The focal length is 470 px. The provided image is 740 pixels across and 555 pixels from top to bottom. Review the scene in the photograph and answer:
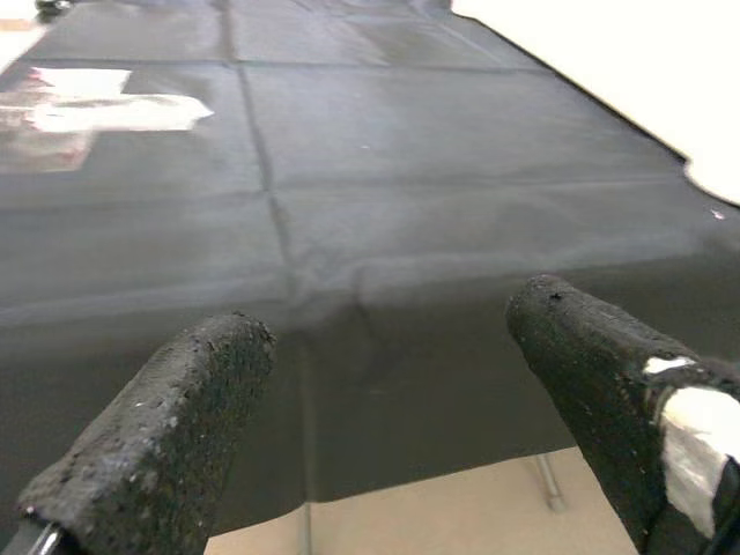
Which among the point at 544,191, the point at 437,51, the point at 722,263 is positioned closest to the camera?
the point at 722,263

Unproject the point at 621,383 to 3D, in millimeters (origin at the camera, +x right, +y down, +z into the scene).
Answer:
(35, 15, 66)

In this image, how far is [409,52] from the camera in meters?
0.441

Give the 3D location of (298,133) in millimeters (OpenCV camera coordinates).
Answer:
(-45, -84, 270)

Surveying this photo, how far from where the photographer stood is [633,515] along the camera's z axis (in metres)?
0.067

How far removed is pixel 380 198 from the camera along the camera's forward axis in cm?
22.0

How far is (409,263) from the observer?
0.184m

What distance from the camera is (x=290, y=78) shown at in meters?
0.352

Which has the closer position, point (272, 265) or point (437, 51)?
point (272, 265)

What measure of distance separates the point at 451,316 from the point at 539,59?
385 mm

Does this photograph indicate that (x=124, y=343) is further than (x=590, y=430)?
Yes

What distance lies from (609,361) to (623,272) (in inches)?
5.68

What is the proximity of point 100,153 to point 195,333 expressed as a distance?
19.5 cm

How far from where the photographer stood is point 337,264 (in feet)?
0.587

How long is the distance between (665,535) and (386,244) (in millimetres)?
142

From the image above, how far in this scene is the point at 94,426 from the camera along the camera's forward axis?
6.1 centimetres

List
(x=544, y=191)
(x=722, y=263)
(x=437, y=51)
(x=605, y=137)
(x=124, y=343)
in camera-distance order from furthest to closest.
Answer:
(x=437, y=51) → (x=605, y=137) → (x=544, y=191) → (x=722, y=263) → (x=124, y=343)

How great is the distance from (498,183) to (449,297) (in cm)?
9.7

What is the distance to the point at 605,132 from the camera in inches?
12.59

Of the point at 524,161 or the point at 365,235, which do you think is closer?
the point at 365,235

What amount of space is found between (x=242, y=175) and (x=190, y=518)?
18.4 centimetres

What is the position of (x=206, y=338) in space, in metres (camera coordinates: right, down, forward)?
(-0.029, 0.010, 0.079)

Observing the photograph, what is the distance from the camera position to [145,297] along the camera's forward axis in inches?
6.13
